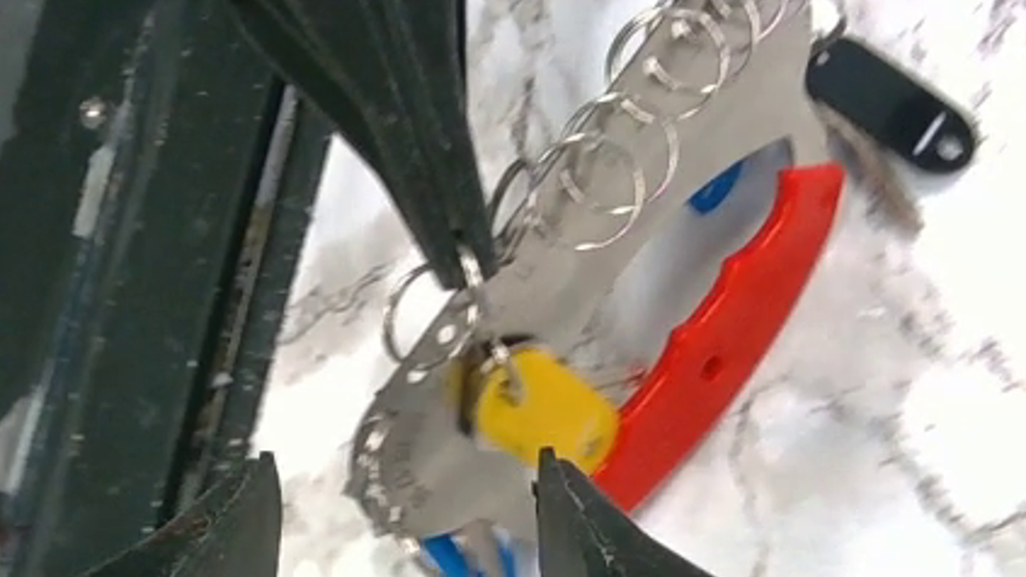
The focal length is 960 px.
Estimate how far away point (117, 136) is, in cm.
35.6
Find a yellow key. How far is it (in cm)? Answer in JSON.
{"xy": [539, 408], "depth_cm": 19.9}
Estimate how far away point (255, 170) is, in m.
0.34
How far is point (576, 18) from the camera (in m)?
0.29
